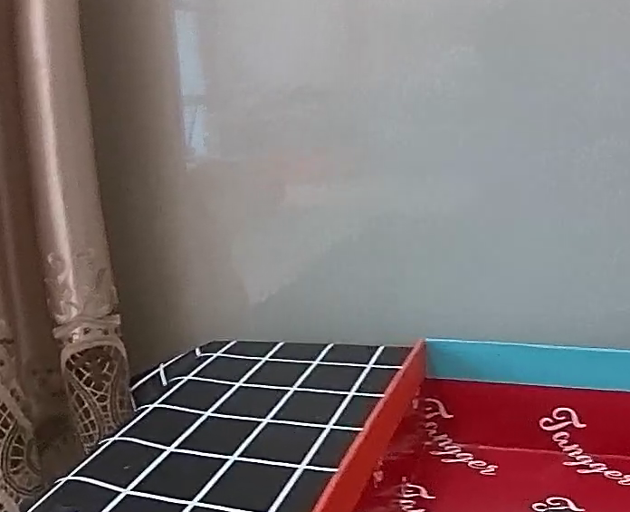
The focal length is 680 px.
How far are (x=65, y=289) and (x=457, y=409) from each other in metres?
0.350

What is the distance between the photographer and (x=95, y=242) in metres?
0.549

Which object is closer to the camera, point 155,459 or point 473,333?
point 155,459

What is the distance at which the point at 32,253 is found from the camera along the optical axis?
54.8 centimetres

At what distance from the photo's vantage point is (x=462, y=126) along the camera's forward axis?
1.684ft

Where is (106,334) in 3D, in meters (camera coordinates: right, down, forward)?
(-0.179, 0.065, 0.560)

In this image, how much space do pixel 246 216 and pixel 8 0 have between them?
284 mm

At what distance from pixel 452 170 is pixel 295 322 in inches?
7.37

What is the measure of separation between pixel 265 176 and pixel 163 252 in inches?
4.85

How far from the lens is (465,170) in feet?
1.701

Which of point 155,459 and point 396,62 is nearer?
point 155,459

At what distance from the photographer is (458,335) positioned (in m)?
0.545

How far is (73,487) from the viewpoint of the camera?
326mm

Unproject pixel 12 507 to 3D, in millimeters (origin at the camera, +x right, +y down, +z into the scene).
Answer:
(-256, 204, 499)

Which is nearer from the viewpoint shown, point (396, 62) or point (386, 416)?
point (386, 416)

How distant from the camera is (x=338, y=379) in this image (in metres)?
0.456

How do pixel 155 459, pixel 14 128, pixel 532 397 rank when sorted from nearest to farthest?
pixel 532 397 → pixel 155 459 → pixel 14 128

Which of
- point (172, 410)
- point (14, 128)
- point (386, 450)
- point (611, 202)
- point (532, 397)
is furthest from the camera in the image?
point (14, 128)

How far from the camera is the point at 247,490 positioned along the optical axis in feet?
1.049

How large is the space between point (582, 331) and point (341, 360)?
19.8cm

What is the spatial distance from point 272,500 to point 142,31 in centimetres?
43.7

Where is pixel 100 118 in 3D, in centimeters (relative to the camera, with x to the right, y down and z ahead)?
(-19.9, -13.3, 60.4)

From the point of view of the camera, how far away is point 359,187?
0.546m
